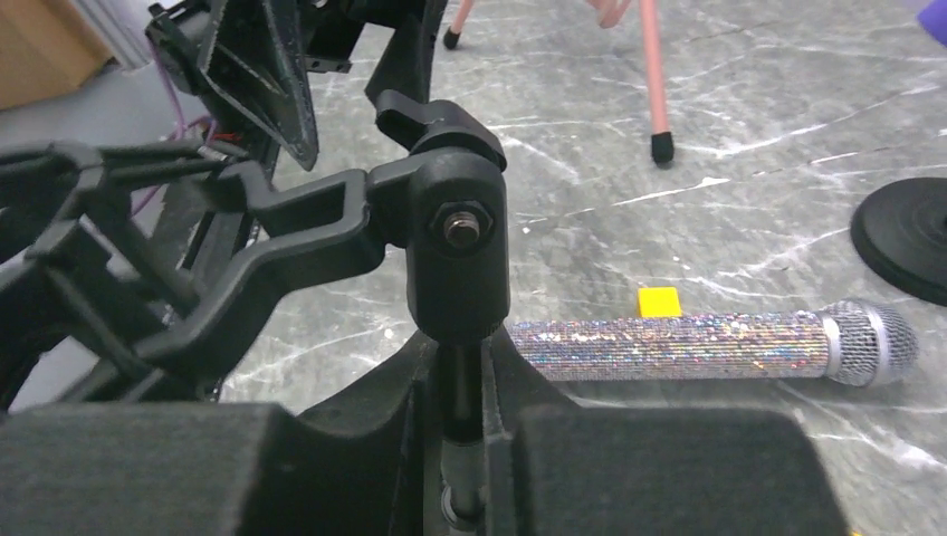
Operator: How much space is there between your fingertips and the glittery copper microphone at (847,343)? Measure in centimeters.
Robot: approx 23.7cm
